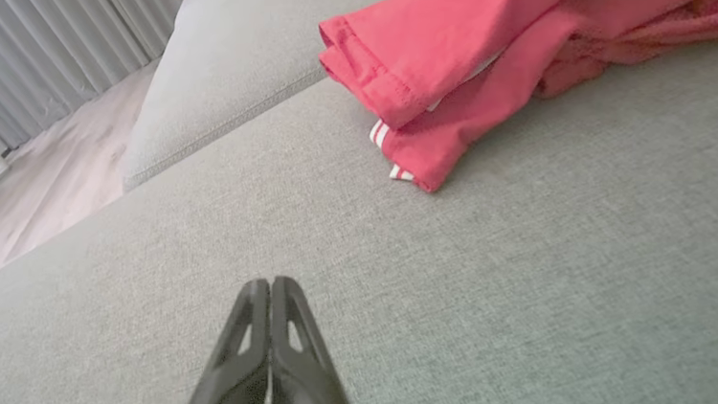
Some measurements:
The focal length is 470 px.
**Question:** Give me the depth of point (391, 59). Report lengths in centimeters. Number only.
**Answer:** 26.7

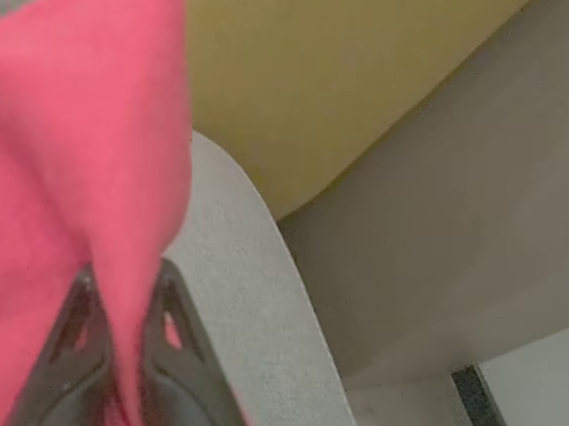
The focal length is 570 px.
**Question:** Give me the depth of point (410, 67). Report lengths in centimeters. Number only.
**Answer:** 50.7

